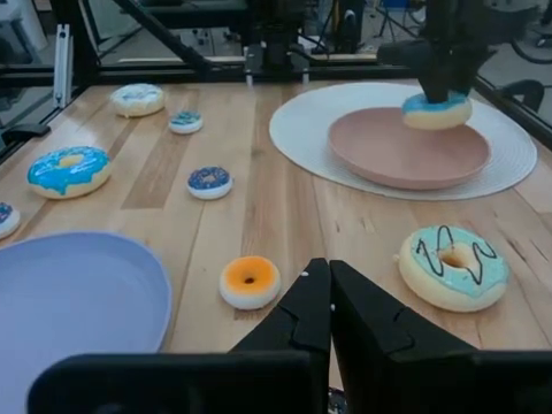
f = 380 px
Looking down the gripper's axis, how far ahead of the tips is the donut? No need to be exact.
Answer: 35 centimeters
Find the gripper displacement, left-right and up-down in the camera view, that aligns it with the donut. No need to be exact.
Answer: Right by 16 centimeters, up by 1 centimeter
